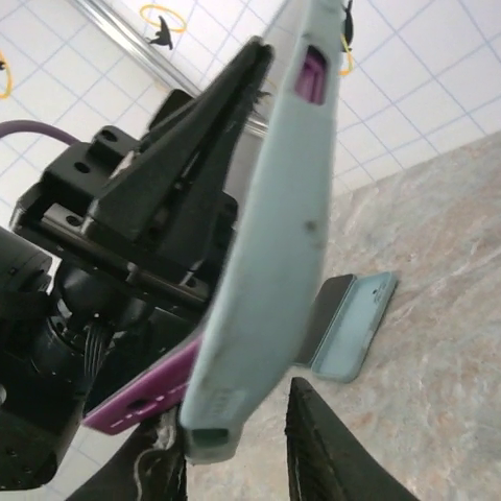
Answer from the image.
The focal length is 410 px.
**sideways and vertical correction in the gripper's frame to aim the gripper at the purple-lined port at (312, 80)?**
1.2 cm to the right, 6.8 cm up

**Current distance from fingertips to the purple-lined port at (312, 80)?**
7.0 cm

